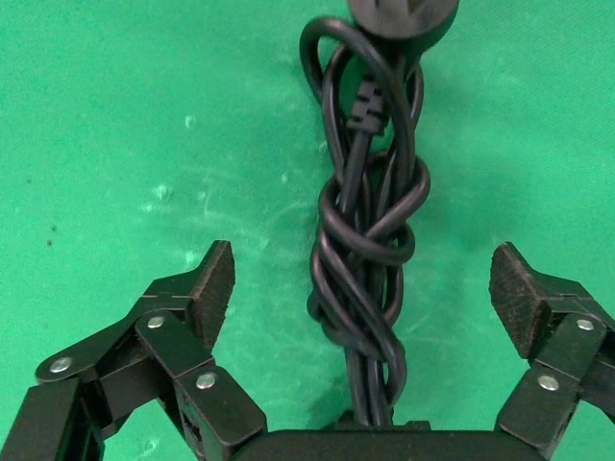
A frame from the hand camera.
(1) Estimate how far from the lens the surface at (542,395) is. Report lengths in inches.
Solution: It's 3.1 inches away.
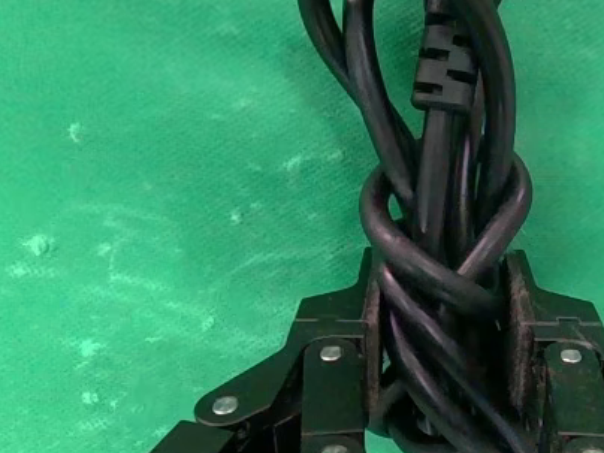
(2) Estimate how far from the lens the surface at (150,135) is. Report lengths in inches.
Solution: It's 5.8 inches away.
